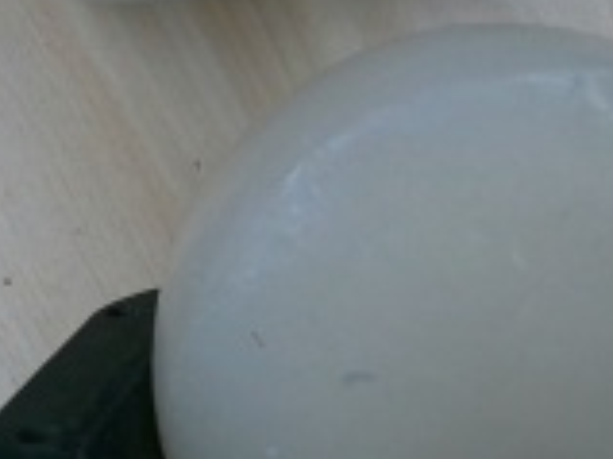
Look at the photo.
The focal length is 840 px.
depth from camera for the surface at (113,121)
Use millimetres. Approximately 167 mm
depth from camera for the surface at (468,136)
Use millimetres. Approximately 68 mm
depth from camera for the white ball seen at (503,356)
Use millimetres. Approximately 71 mm
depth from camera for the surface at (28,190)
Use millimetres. Approximately 166 mm
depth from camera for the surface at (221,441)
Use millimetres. Approximately 76 mm
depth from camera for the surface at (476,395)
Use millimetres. Approximately 71 mm
